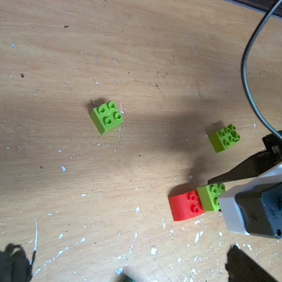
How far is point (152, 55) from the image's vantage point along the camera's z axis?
0.36 meters

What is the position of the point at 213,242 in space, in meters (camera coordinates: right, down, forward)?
(0.107, 0.143, 0.313)

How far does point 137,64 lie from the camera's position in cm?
34.2

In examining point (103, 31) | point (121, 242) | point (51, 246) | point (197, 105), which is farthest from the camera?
point (197, 105)

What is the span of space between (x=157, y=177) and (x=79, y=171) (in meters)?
0.11

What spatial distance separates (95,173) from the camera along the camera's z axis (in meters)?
0.26

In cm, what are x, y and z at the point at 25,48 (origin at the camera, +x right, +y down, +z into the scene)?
(-15.5, -11.5, 26.0)

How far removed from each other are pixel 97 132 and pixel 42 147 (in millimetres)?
72

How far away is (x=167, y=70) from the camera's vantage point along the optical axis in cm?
37.0

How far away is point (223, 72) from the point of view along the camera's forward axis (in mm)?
446

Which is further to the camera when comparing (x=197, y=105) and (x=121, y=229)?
(x=197, y=105)

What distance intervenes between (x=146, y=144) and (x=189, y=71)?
17.7 centimetres

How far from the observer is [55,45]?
0.28 m

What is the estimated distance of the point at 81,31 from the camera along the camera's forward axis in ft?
1.02

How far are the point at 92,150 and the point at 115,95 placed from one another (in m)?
0.09

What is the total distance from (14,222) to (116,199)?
11.7 cm

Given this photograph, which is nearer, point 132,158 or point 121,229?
point 121,229

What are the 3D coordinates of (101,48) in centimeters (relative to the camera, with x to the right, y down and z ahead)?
(-6.2, -13.6, 31.8)

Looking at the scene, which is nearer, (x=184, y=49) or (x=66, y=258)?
(x=66, y=258)

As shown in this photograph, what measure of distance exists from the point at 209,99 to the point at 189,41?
0.402 ft

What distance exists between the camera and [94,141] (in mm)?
269

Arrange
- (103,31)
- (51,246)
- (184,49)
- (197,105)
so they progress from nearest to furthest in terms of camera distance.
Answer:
(51,246) < (103,31) < (197,105) < (184,49)

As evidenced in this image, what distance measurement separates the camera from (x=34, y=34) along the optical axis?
10.69 inches
